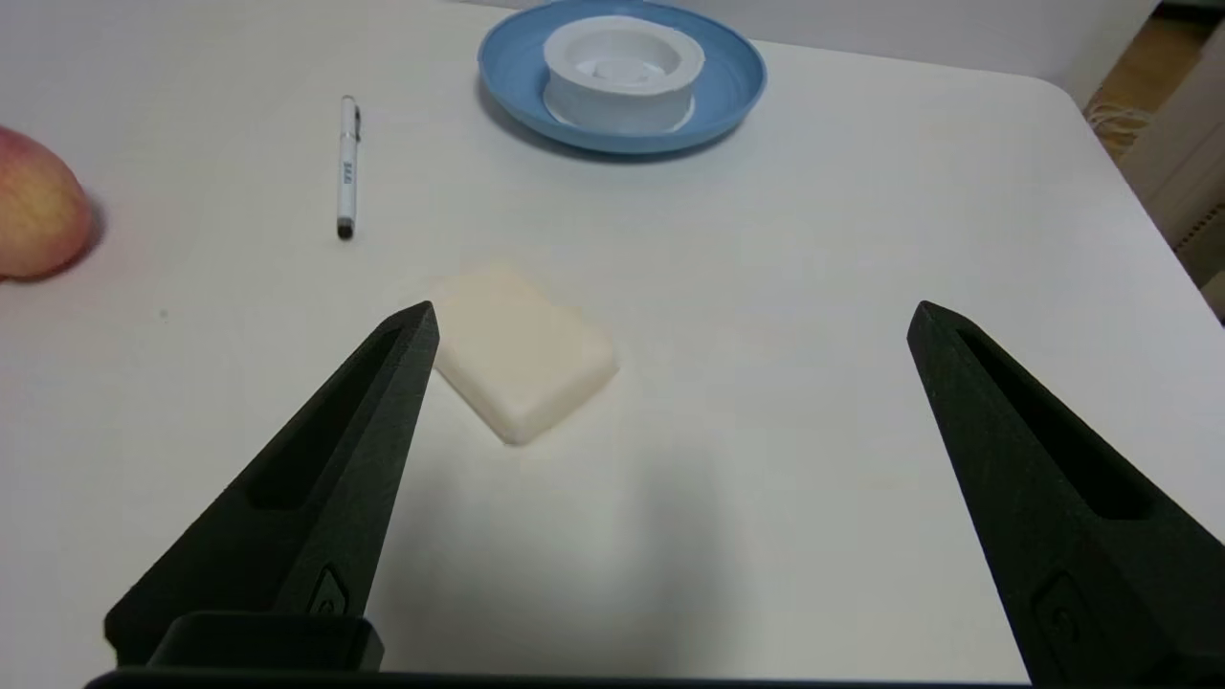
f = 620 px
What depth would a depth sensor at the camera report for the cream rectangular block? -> About 26.2 centimetres.
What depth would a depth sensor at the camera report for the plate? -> About 45.3 centimetres.
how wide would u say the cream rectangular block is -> About 5.7 centimetres.
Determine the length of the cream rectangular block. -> About 8.5 centimetres.
